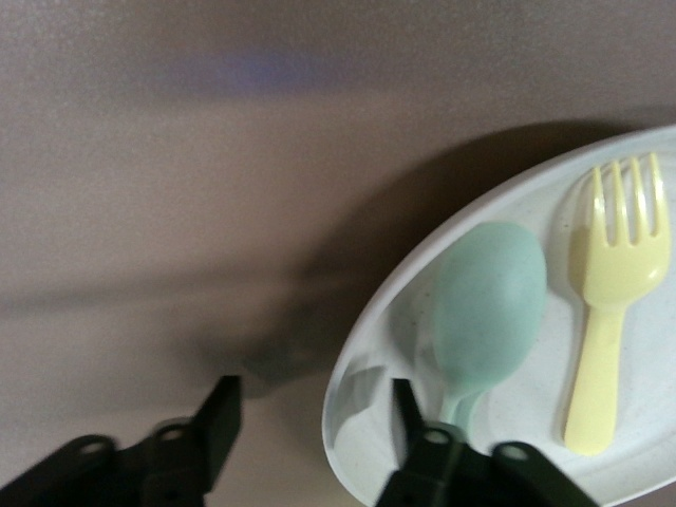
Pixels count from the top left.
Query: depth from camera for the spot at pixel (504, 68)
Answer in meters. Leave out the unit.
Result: 0.108
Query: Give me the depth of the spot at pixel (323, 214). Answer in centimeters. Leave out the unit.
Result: 12.3
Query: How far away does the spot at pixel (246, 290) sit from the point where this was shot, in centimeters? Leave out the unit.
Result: 13.3
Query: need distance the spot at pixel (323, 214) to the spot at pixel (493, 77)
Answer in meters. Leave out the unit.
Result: 0.060
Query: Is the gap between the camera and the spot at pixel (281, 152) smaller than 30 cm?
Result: Yes.
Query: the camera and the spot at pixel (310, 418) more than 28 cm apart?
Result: No.
